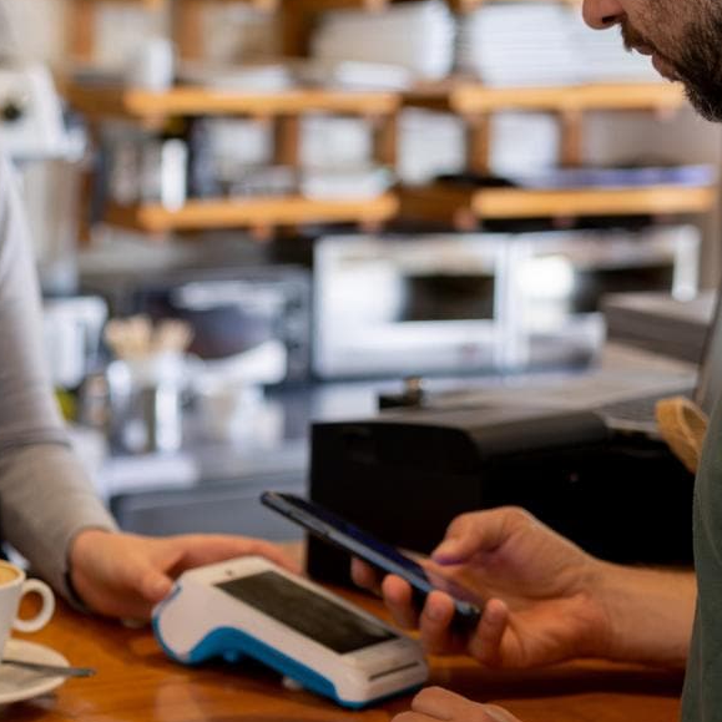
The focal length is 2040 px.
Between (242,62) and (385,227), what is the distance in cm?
53

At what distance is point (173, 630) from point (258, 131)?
323 cm

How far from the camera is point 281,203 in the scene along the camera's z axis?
452cm

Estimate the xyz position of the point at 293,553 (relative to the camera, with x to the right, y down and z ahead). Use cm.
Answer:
(-7, 20, 212)

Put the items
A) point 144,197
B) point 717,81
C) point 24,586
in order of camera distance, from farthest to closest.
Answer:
point 144,197
point 24,586
point 717,81

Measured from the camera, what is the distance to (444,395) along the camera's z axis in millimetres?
2229

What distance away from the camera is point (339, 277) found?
4578mm

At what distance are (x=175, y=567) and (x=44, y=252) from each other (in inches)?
109

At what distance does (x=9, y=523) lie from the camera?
7.24ft

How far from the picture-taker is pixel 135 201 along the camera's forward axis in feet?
14.5

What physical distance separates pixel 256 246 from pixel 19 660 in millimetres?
3292

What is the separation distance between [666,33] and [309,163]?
361 centimetres

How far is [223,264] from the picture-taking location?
15.9 feet

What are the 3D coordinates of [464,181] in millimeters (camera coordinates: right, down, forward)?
(239, -417, 4748)

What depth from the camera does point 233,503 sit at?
13.7 feet

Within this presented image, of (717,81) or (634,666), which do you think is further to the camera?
(634,666)

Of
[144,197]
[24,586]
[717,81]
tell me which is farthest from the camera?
[144,197]

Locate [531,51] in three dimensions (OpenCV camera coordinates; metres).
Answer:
(0.40, -0.72, 4.76)

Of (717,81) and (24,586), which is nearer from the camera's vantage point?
(717,81)

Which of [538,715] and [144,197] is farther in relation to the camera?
[144,197]

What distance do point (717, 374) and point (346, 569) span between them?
396 mm

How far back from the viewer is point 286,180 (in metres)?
4.59

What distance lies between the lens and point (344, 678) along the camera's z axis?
1.64 metres
